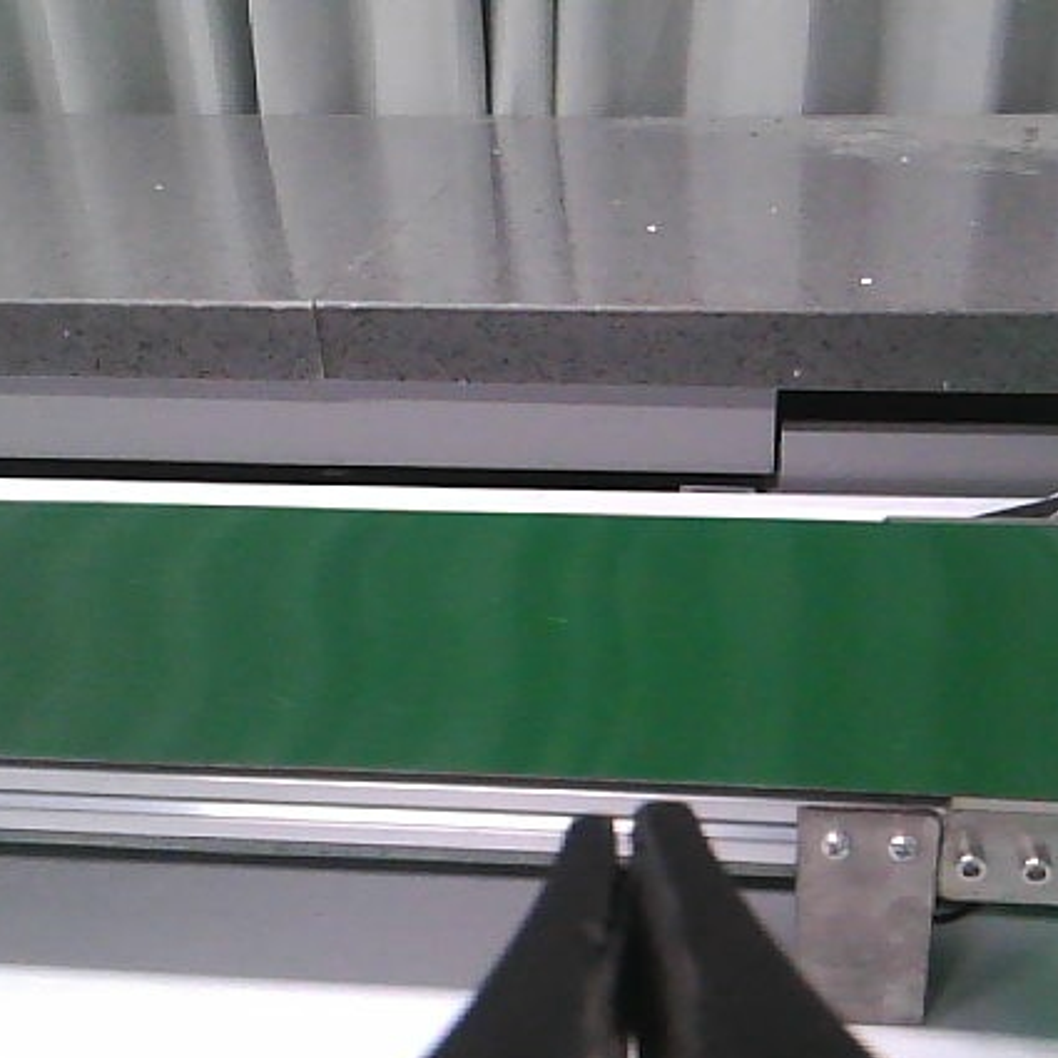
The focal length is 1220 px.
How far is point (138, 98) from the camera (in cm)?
121.2
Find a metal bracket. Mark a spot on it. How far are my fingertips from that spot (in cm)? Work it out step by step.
Where the fingertips would meet: pixel (650, 904), depth ≈ 11.7 cm
Metal bracket: pixel (867, 860), depth ≈ 29.7 cm
Ahead = object depth - fingertip depth = 29.7 - 11.7 = 18.0 cm
Right of the fingertips ≈ 5.7 cm
Down from the fingertips ≈ 3.9 cm
Straight-line distance = sqrt(ahead^2 + right^2 + down^2) = sqrt(18.0^2 + 5.7^2 + 3.9^2) = 19.3 cm
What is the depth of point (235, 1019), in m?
0.326
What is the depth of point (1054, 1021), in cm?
32.1
